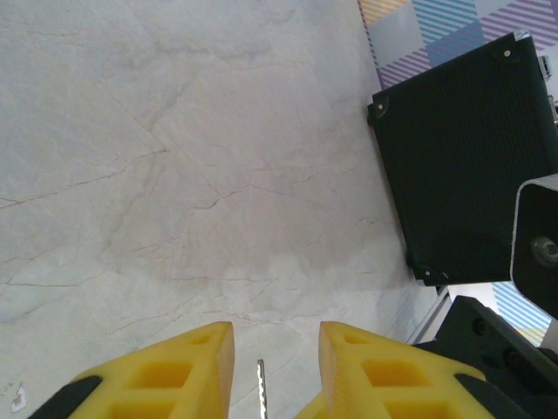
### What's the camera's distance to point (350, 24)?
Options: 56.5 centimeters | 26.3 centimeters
56.5 centimeters

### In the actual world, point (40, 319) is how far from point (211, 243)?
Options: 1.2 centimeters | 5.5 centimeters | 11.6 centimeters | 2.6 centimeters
11.6 centimeters

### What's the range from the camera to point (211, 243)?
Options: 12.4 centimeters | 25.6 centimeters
25.6 centimeters

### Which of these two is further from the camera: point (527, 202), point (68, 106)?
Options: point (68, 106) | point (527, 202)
point (68, 106)

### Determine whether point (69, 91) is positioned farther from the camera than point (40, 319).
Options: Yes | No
Yes

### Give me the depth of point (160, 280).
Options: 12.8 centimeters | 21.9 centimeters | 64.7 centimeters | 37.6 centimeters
21.9 centimeters

